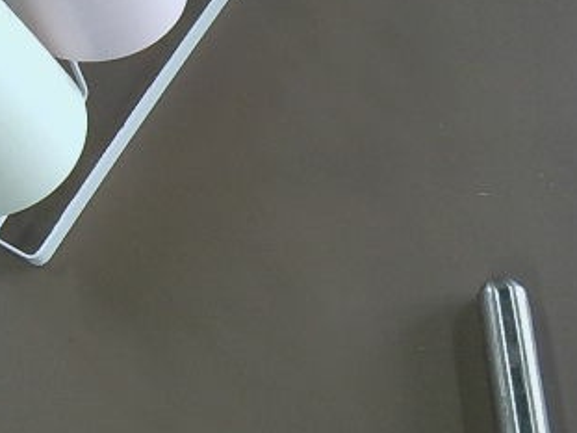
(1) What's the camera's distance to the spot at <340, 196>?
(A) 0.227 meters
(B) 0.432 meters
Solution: (B)
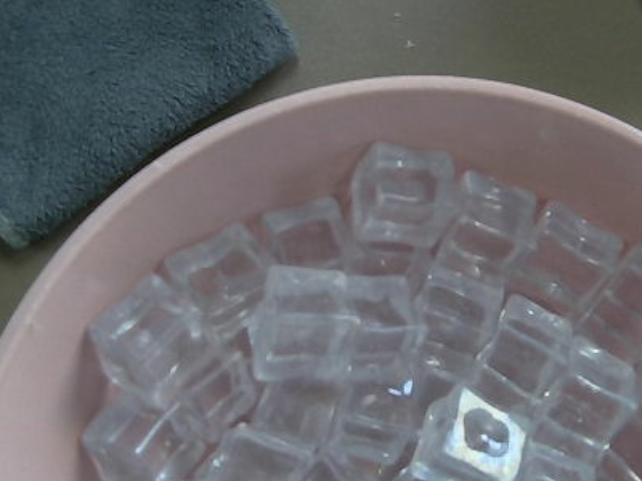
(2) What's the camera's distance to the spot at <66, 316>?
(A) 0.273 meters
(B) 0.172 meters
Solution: (B)
